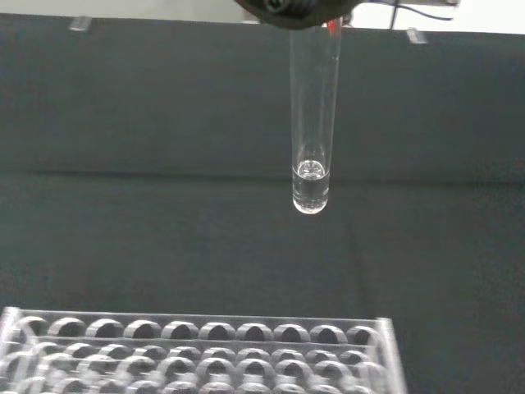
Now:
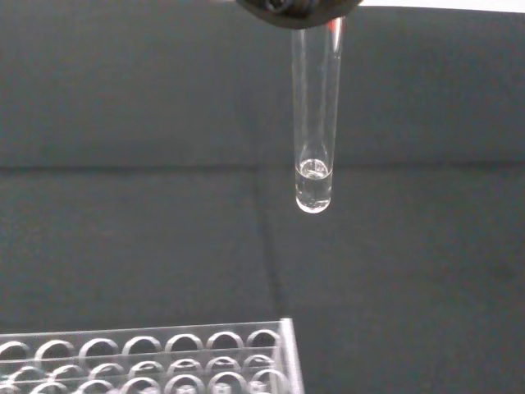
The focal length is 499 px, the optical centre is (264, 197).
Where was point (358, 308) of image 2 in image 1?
[445, 317]
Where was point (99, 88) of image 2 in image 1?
[195, 107]
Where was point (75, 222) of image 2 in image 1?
[178, 226]
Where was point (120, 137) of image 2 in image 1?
[214, 151]
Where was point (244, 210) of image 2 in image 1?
[331, 220]
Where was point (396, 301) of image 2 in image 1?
[483, 312]
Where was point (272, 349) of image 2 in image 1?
[369, 346]
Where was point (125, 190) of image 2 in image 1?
[222, 199]
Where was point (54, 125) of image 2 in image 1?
[157, 140]
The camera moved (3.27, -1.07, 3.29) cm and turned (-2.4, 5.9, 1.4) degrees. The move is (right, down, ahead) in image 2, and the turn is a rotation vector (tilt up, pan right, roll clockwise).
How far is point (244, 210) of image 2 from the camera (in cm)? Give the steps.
Match in image 1: (331, 220)
Lens distortion: small
With the camera's turn undone = (331, 220) rotated by (2.4, -5.9, -1.4) degrees = (279, 198)
Disparity in x = 279 - 244 = 35 px
Pixels from centre = 279 - 264 = 15 px
Depth = (focal length × move right - pixels from centre × move ahead) / disparity = (499 × 3.27 - 15 × 3.29) / 35 = (1631.73 - 49.35) / 35 = 1582.38 / 35 = 45.2 cm
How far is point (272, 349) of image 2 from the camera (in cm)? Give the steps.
Match in image 1: (369, 346)
Lens distortion: small
With the camera's turn undone = (369, 346) rotated by (2.4, -5.9, -1.4) degrees = (319, 319)
Disparity in x = 319 - 272 = 47 px
Pixels from centre = 319 - 264 = 55 px
Depth = (focal length × move right - pixels from centre × move ahead) / disparity = (499 × 3.27 - 55 × 3.29) / 47 = (1631.73 - 180.95) / 47 = 1450.78 / 47 = 30.9 cm
